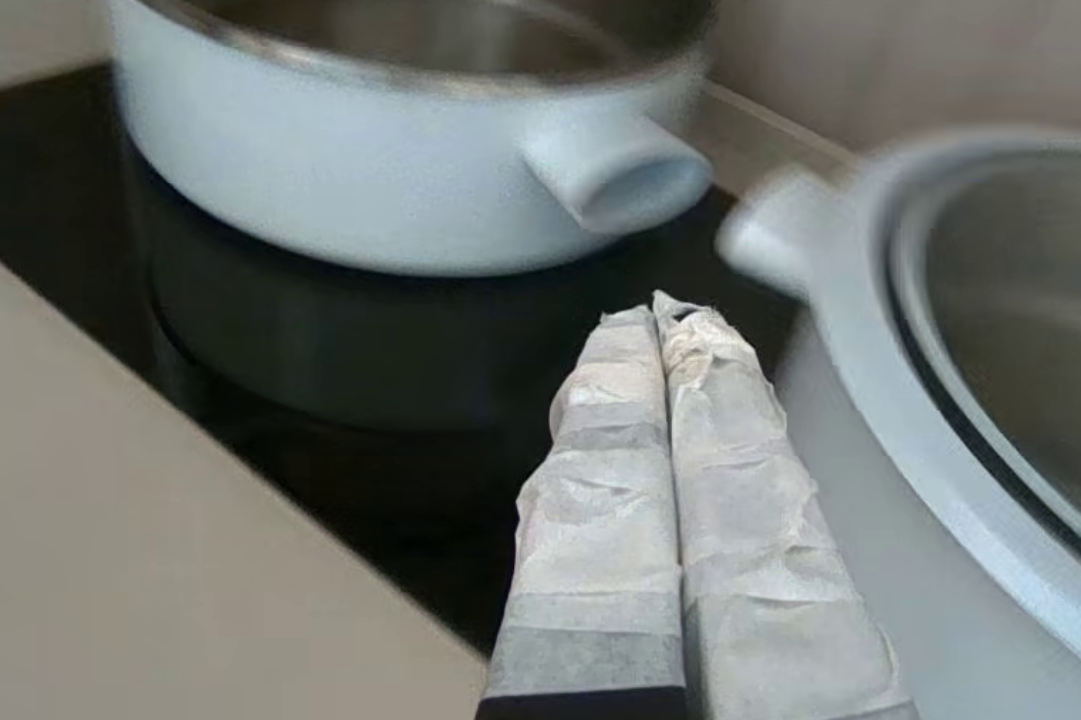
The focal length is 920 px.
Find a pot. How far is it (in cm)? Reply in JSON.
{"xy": [415, 30], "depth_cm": 60.4}
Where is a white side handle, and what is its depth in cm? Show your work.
Location: (622, 172)
Opposite edges: (583, 121), (665, 220)
Size in pixels = √((665 − 583)² + (220 − 121)²) = 129 px
Physical size ≈ 5.9 cm
Depth = focal length × physical size / size in pixels = 920 × 5.9 / 129 = 42.1 cm
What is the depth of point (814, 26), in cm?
59.1
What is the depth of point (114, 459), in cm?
35.2
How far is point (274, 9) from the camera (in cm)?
58.0
